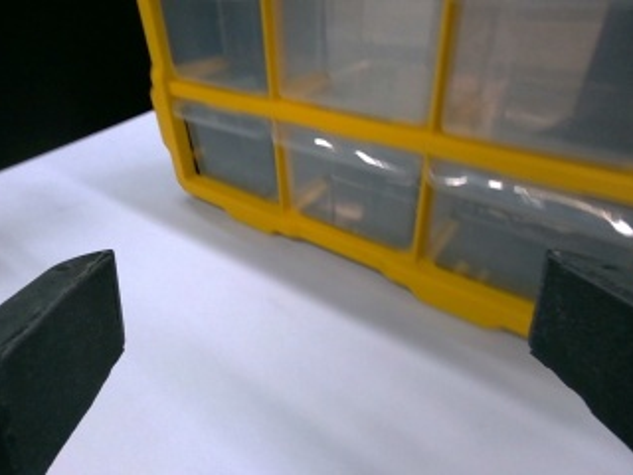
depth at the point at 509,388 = 24.7 centimeters
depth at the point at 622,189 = 20.3 centimeters
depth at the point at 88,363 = 7.6 centimeters
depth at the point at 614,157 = 20.6 centimeters
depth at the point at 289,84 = 29.9 centimeters
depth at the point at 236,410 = 24.5 centimeters
